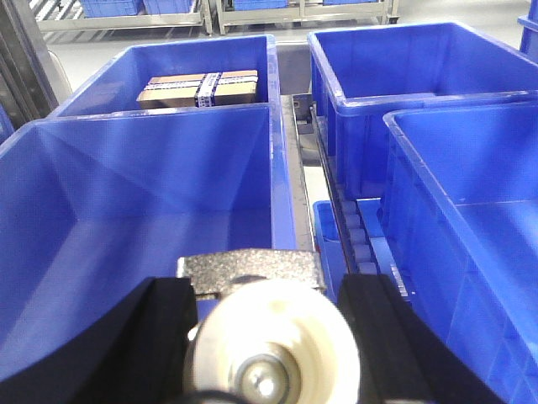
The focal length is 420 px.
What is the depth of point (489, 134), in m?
0.549
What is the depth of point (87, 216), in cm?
63.8
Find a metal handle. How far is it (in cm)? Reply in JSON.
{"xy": [248, 269], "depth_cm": 11.3}
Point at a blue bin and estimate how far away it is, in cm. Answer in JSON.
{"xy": [50, 168], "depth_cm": 58.4}
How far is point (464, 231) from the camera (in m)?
0.331
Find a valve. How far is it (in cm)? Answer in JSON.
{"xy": [273, 345], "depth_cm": 9.4}
